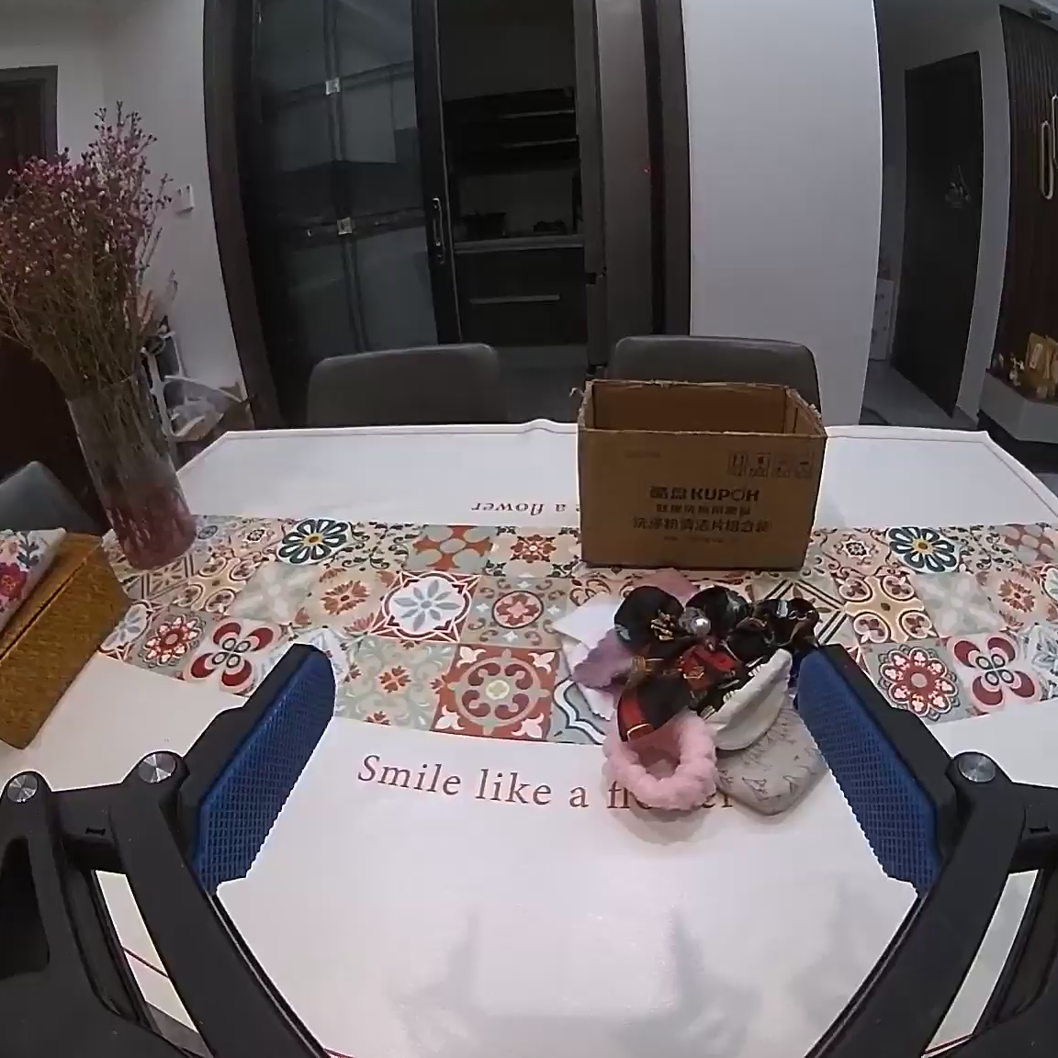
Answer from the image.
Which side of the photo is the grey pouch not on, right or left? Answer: Left
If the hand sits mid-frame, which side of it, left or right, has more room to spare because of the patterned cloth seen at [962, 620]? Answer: Left
